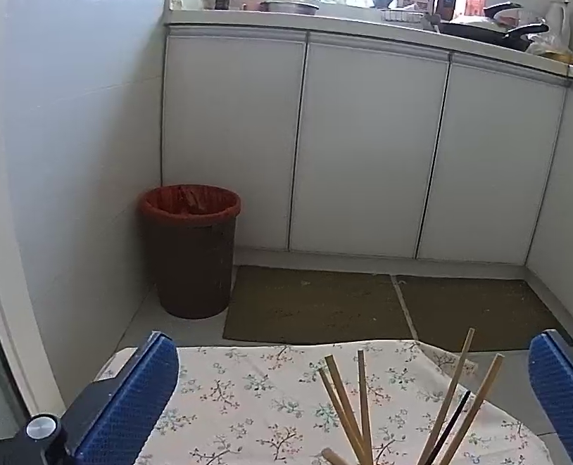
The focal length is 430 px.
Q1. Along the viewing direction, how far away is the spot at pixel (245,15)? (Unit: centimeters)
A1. Somewhere near 104.0cm.

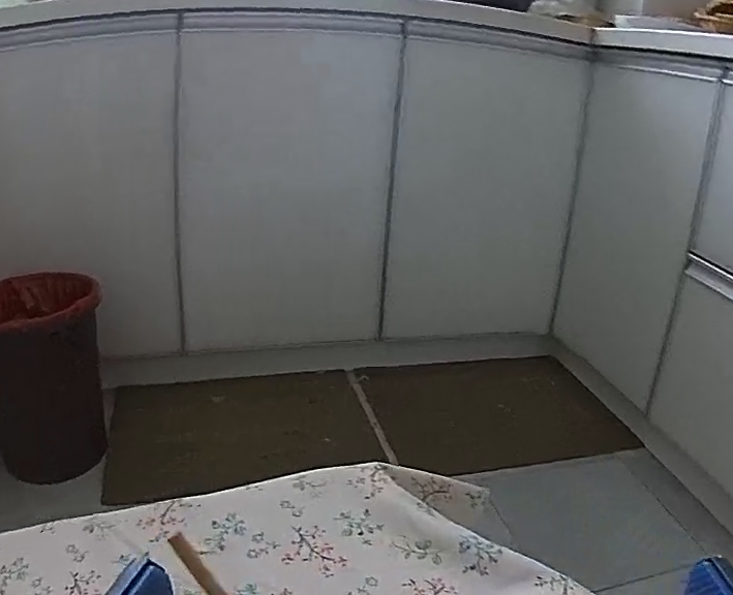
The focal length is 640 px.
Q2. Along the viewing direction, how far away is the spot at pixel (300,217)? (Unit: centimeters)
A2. Somewhere near 118.2cm.

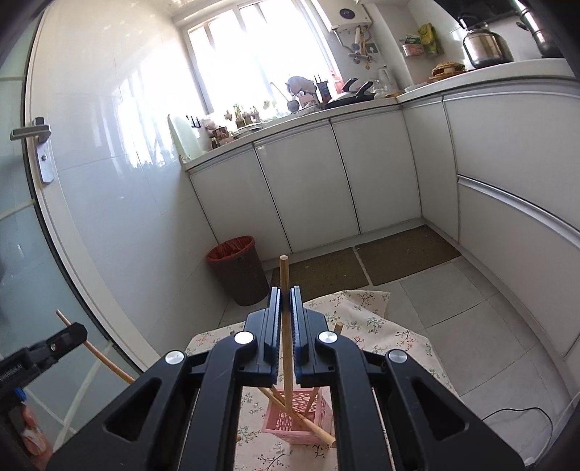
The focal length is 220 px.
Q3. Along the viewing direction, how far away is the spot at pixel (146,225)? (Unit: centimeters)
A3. Somewhere near 72.2cm.

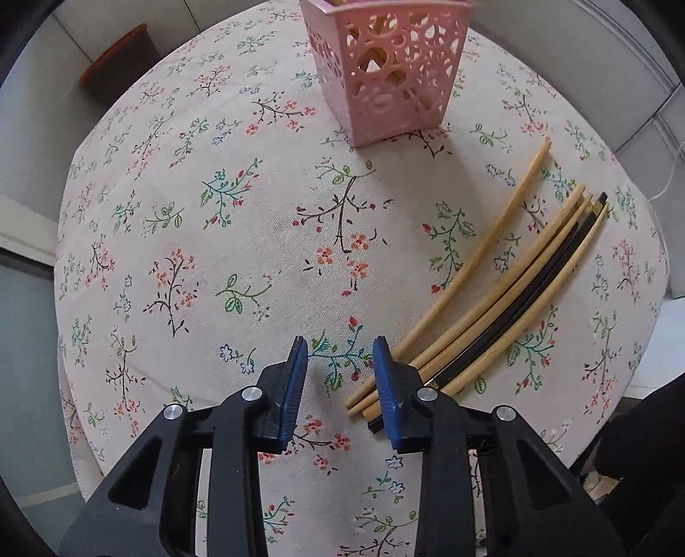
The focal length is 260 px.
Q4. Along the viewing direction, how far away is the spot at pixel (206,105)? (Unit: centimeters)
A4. Somewhere near 18.0cm.

